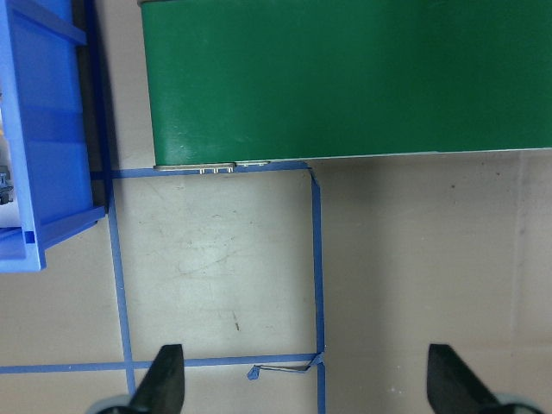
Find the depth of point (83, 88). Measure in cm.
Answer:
44.3 centimetres.
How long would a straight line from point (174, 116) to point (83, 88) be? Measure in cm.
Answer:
14.0 centimetres.
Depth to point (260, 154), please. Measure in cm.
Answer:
38.7 centimetres.
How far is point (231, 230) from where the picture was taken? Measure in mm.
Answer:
471 millimetres.
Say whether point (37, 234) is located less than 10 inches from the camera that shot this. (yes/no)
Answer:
No.
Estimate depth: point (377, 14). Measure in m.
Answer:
0.369 metres.
